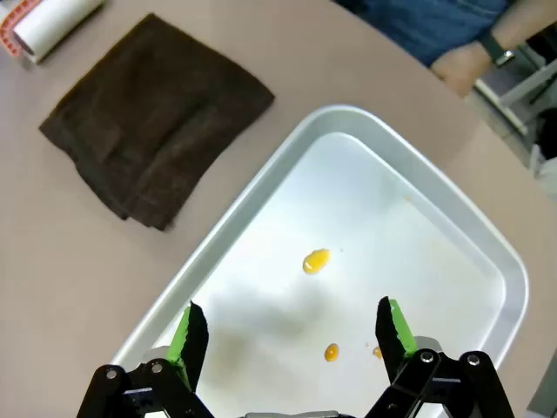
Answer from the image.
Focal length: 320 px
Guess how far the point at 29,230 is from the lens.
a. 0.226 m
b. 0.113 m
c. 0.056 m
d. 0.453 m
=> a.
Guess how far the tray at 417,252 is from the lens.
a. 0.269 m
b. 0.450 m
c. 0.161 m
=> a.
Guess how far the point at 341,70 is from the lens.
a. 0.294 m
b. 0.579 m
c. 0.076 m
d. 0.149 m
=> a.
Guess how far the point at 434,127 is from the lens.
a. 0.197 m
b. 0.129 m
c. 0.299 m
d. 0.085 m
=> c.
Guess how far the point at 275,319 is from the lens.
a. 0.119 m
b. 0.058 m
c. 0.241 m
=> c.
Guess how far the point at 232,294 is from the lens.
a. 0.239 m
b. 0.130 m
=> a.
